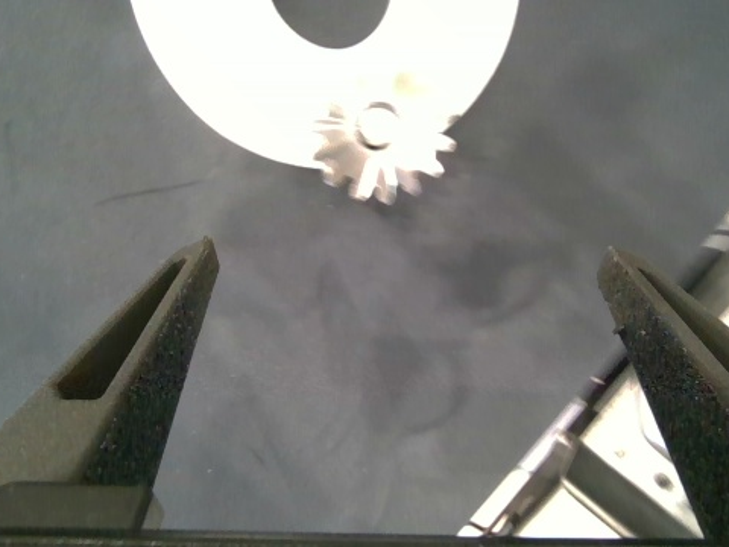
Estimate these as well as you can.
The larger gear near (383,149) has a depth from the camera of 17 cm.
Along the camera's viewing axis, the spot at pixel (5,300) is 20 cm out.
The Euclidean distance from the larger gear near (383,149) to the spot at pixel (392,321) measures 9 cm.
